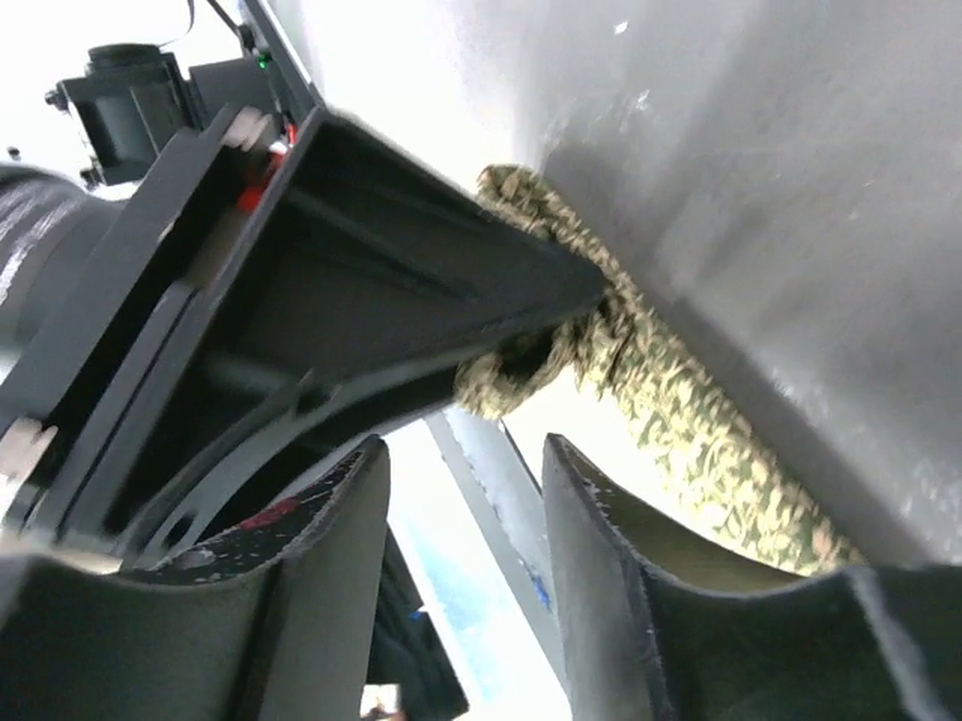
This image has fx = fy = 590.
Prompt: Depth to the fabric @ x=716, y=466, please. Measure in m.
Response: Estimated at 0.140 metres.

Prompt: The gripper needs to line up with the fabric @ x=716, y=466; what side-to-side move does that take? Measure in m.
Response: Around 0.060 metres to the right.

